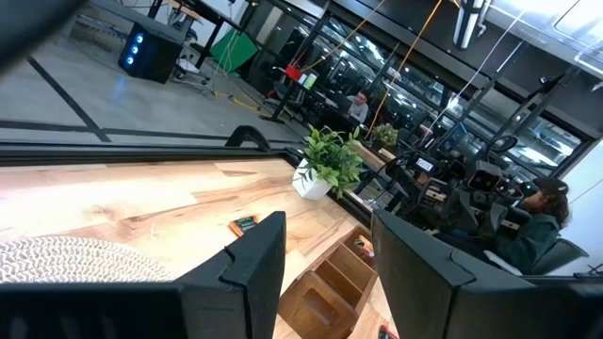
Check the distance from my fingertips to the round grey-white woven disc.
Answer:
24.5 centimeters
